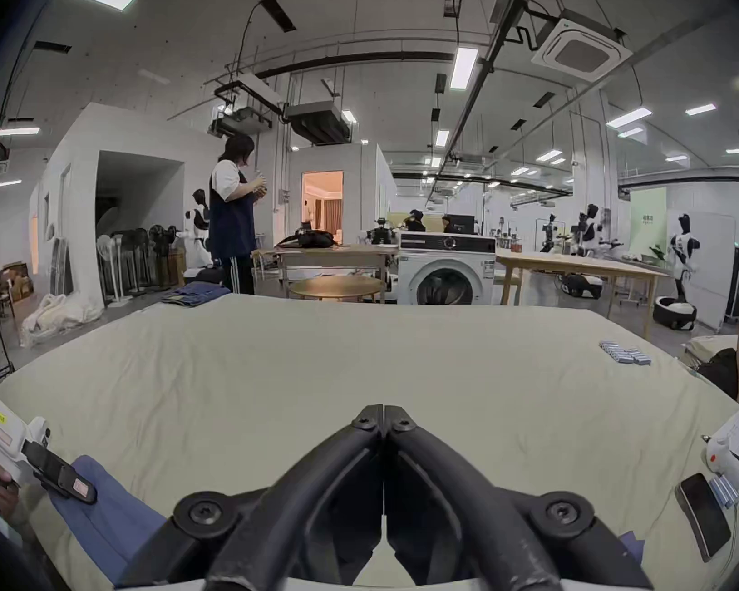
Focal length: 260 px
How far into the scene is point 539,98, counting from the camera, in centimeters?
The depth is 486.2 cm.
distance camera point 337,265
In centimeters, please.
It's roughly 170.0 cm from the lens.
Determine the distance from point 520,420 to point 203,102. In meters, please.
7.399 m or so.
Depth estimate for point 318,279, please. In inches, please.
Approximately 85.4 in.
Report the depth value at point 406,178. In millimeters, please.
About 7772 mm.
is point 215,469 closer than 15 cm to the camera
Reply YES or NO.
NO
